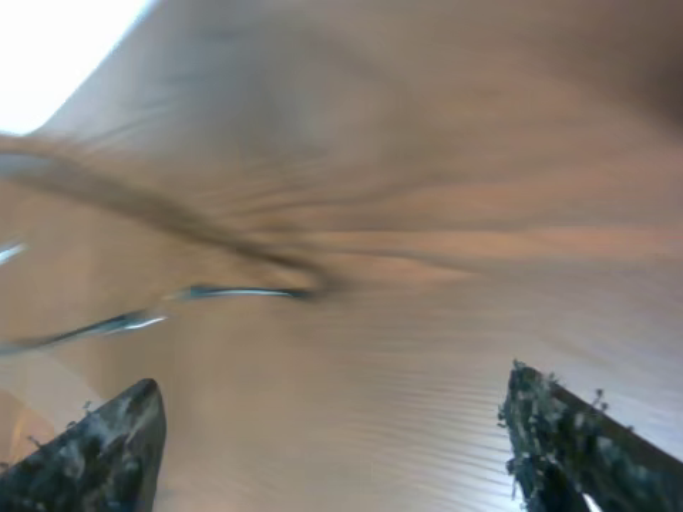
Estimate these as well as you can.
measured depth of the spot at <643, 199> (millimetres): 180
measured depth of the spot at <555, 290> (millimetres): 201
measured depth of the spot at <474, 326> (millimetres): 226
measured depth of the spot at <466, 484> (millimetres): 226
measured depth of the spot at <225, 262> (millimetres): 373
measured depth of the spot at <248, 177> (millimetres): 356
